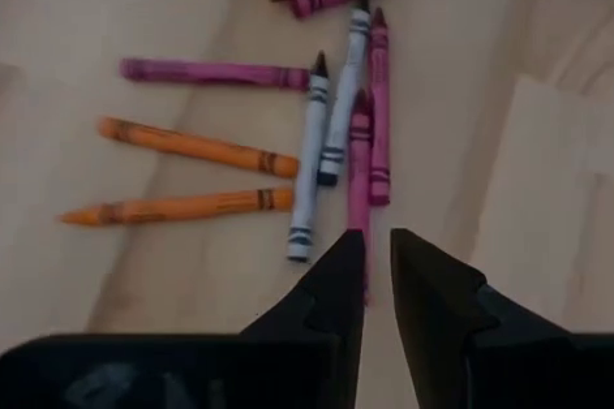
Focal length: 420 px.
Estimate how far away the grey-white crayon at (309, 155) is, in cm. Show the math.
Physical size: about 9.1 cm
Endpoints: (298, 261), (321, 54)
Apparent size = sqrt((321 - 298)^2 + (261 - 54)^2) = 208 px
Distance = focal length * physical size / apparent size = 420 * 9.1 / 208 = 18.4 cm
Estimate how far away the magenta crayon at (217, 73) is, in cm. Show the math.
Physical size: about 8.0 cm
Endpoints: (120, 68), (307, 79)
Apparent size = sqrt((307 - 120)^2 + (79 - 68)^2) = 187 px
Distance = focal length * physical size / apparent size = 420 * 8.0 / 187 = 18.0 cm
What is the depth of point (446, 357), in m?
0.067
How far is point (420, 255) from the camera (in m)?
0.086
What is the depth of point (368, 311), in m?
0.172
